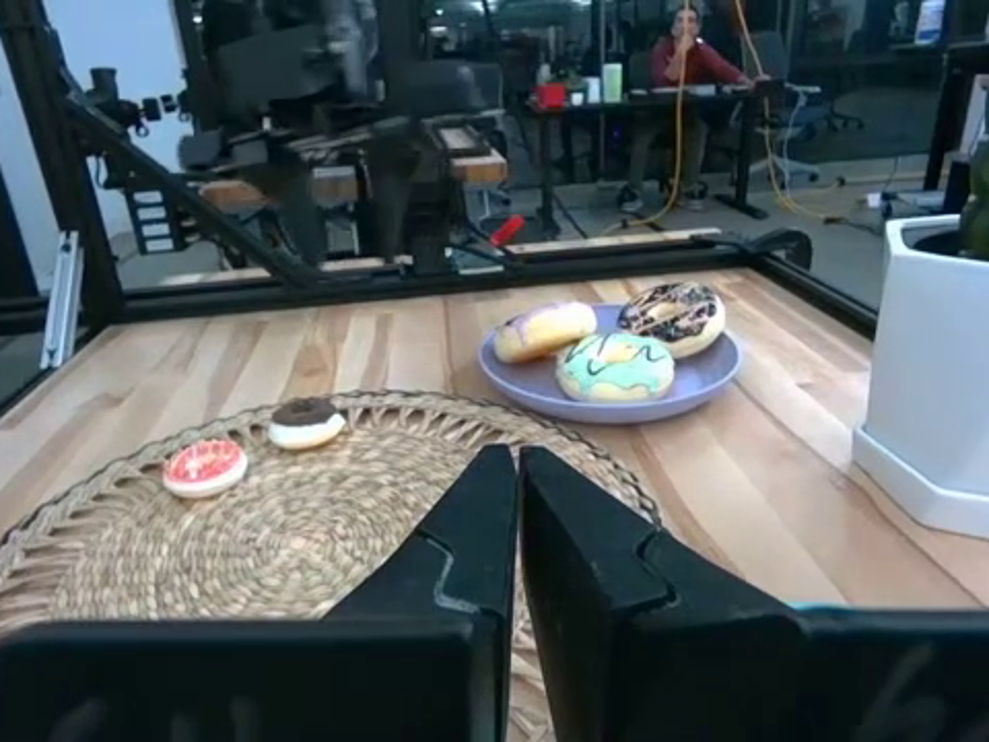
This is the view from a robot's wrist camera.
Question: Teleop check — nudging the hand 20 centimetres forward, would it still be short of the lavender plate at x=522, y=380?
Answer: yes

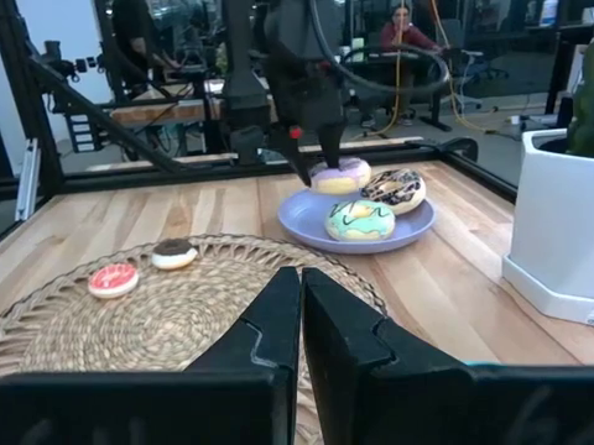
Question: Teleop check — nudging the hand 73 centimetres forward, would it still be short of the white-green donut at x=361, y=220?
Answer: no

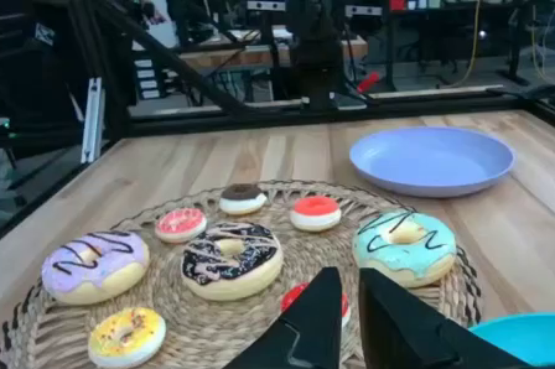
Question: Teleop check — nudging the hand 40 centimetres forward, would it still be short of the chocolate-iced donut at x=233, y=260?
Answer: no

